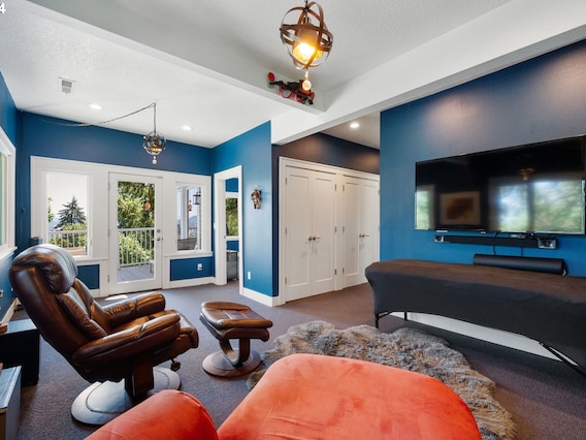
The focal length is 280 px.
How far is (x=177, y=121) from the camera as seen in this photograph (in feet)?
13.5

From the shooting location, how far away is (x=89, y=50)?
2413 millimetres

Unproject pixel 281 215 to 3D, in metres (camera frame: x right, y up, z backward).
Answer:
(-0.19, 0.07, -4.25)

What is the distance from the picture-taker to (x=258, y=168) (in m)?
4.44

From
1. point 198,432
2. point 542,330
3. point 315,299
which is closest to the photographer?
point 198,432

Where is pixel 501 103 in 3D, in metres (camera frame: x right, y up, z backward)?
(1.97, 1.10, -2.66)

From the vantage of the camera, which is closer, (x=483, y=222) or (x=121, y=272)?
(x=483, y=222)

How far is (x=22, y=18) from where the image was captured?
6.71 feet

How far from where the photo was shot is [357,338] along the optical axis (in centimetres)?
279

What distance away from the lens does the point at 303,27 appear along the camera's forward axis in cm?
129

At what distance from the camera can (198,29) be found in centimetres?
222

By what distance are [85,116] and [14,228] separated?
1.80m

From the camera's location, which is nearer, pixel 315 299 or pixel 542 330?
pixel 542 330

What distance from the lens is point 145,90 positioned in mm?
3144

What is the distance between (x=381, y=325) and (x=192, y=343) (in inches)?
87.6

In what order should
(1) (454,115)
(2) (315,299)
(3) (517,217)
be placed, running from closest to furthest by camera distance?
1. (3) (517,217)
2. (1) (454,115)
3. (2) (315,299)

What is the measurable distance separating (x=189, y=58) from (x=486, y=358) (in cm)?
361

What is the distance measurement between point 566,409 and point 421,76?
2.66 metres

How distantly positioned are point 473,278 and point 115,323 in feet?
9.59

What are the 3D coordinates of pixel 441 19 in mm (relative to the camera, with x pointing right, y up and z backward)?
(1131, 1536, -2145)

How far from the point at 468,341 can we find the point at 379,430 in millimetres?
2390

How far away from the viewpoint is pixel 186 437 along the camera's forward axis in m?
0.76
